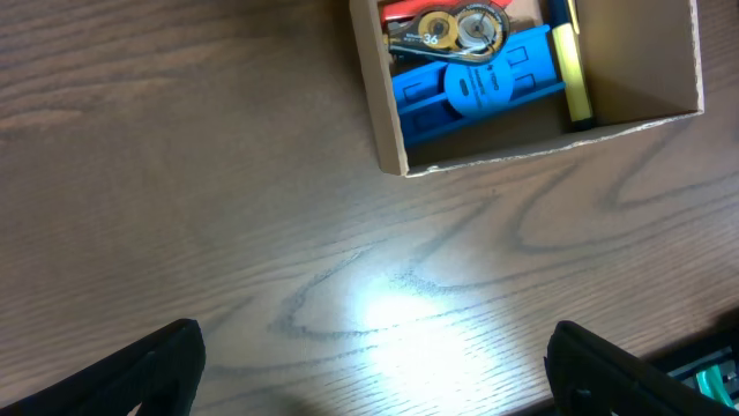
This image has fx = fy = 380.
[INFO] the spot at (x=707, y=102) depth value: 33.0 cm
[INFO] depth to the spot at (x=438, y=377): 33.7 cm
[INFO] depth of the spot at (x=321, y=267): 31.5 cm
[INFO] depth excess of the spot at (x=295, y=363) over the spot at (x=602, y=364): 25.0 cm
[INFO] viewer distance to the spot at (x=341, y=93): 30.0 cm
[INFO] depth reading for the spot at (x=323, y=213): 31.0 cm
